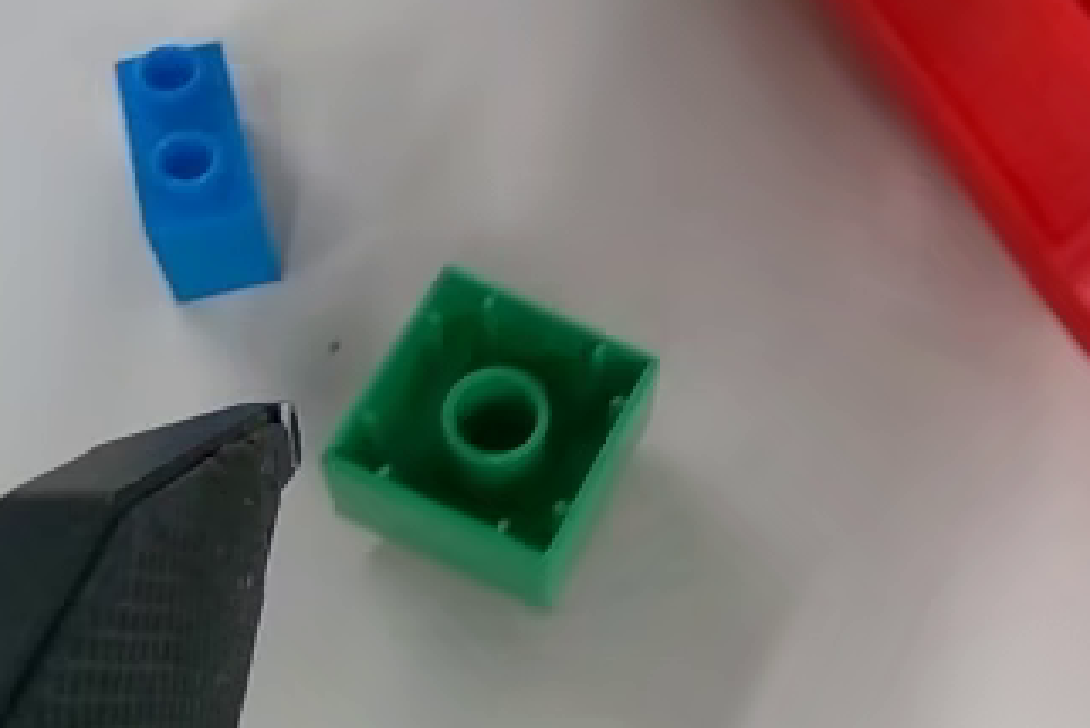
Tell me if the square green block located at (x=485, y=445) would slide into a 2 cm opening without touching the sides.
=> no
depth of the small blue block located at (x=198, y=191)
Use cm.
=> 17.6 cm
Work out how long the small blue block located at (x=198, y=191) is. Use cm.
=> 3.6 cm
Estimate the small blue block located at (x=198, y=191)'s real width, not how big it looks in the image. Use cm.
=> 1.5 cm
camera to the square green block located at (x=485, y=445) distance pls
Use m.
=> 0.174 m
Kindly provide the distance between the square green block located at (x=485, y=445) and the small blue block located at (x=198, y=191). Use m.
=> 0.051 m
